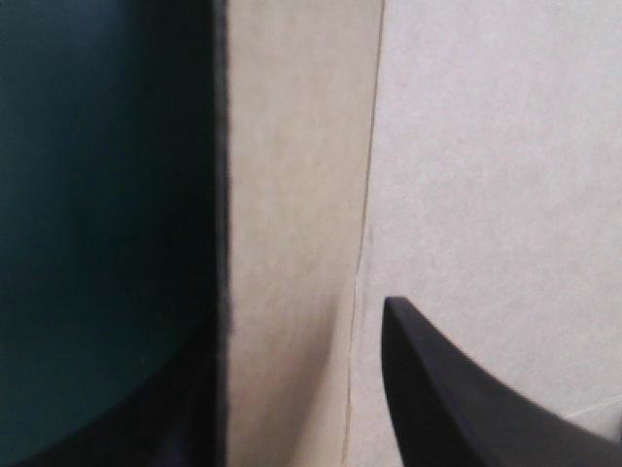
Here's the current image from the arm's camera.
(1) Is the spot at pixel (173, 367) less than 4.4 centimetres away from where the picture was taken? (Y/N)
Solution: N
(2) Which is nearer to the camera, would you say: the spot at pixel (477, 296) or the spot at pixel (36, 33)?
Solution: the spot at pixel (36, 33)
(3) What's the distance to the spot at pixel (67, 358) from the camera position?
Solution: about 13.3 centimetres
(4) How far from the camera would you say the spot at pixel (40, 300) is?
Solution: about 12.5 centimetres
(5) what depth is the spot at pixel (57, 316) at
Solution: about 12.8 centimetres
